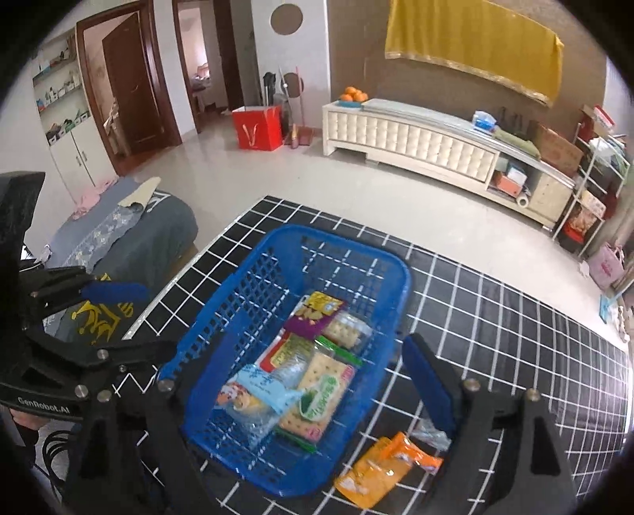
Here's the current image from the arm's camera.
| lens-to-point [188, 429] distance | 5.7 cm |
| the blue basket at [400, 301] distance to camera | 21.2 cm |
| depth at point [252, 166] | 153.1 cm |
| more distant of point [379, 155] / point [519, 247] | Point [379, 155] |
